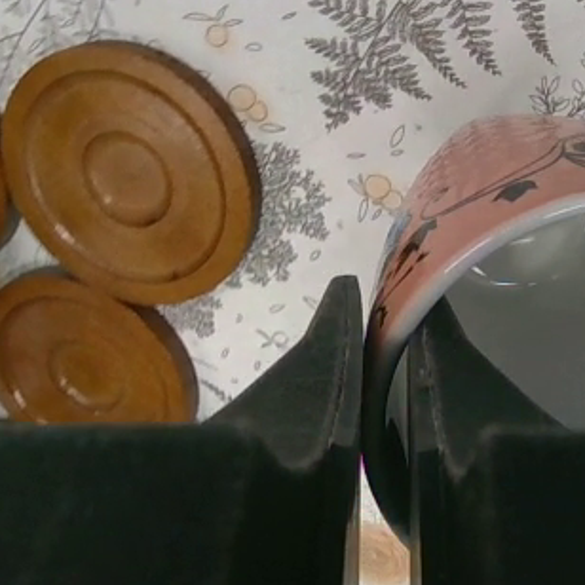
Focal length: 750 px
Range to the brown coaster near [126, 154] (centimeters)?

Maybe 29.1cm.

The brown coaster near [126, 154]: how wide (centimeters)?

My estimate is 10.8cm.

